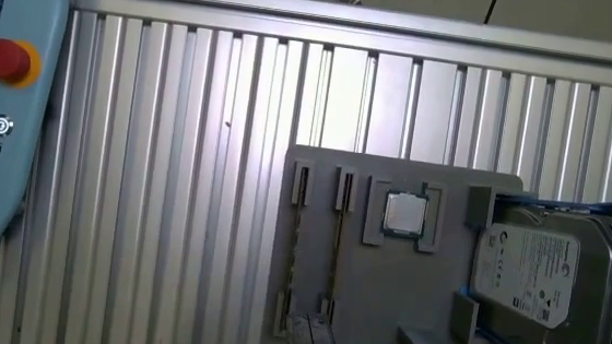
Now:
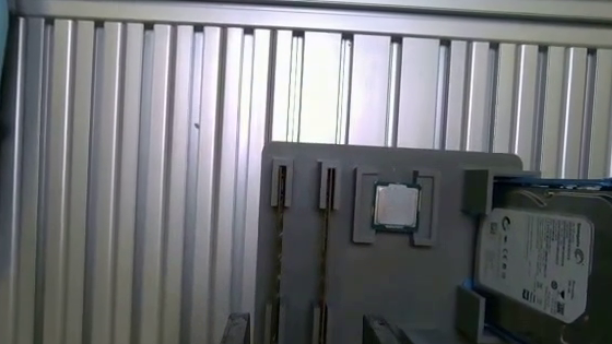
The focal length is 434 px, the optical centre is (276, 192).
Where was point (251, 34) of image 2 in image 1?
[286, 44]
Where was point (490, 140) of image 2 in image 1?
[495, 159]
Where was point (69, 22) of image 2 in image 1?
[119, 19]
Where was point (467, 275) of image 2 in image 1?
[464, 282]
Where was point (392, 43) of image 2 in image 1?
[414, 64]
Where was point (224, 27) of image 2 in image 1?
[261, 36]
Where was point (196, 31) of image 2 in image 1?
[235, 37]
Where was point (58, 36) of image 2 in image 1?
[108, 31]
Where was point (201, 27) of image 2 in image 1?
[240, 34]
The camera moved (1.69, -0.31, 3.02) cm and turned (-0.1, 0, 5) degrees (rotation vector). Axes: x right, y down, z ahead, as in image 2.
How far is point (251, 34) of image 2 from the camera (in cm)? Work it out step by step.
Same point in image 1: (286, 44)
Lens distortion: small
With the camera's turn undone = (286, 44) rotated by (0.1, 0, -5) degrees = (273, 43)
Disparity in x = 273 - 251 = 22 px
Pixels from centre = 273 - 276 = -3 px
Depth = (focal length × move right - pixels from centre × move ahead) / disparity = (434 × 1.69 - (-3) × 3.02) / 22 = (733.46 - (-9.06)) / 22 = 742.52 / 22 = 33.8 cm
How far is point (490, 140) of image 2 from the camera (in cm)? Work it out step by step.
Same point in image 1: (495, 159)
Lens distortion: small
With the camera's turn undone = (495, 159) rotated by (0.1, 0, -5) degrees = (491, 139)
Disparity in x = 491 - 490 = 1 px, too small to triangulate
Estimated depth ≈ 34.5 cm
